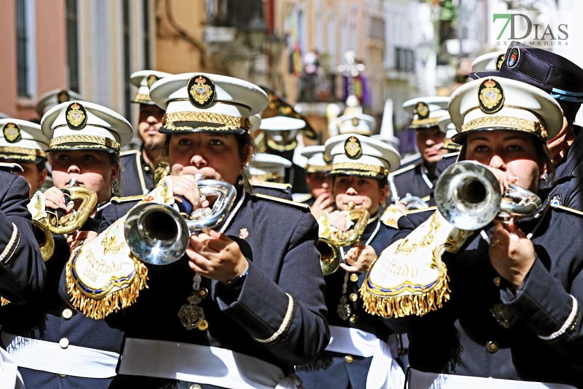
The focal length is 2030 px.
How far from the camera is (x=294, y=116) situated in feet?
67.0

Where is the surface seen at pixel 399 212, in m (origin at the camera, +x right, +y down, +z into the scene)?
(0.69, 0.12, 12.94)

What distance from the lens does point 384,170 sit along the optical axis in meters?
12.8

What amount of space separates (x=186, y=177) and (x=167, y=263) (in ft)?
1.50

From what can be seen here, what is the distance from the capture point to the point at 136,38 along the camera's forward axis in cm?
3989

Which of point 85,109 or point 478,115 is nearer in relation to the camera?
point 478,115

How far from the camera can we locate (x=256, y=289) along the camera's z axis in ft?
21.8

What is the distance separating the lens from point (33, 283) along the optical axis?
7.77 m

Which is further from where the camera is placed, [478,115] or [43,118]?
[43,118]

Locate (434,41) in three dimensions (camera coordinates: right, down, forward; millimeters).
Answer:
(4388, -4678, 62093)

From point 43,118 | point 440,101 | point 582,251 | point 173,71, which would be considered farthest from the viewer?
point 173,71

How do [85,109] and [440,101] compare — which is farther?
[440,101]

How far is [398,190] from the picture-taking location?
1668 centimetres

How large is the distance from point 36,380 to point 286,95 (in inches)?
2609

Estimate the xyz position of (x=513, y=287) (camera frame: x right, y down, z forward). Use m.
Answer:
(0.73, 0.31, 6.70)

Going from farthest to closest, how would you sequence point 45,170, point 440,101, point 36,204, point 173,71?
point 173,71, point 440,101, point 45,170, point 36,204

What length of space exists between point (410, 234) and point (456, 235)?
1.16ft

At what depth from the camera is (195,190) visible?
6688 mm

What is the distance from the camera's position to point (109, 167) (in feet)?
31.7

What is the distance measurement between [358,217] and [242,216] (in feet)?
13.1

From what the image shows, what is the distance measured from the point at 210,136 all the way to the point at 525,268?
4.57ft

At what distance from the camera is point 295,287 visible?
7.11 metres

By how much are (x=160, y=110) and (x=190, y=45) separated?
34.8m
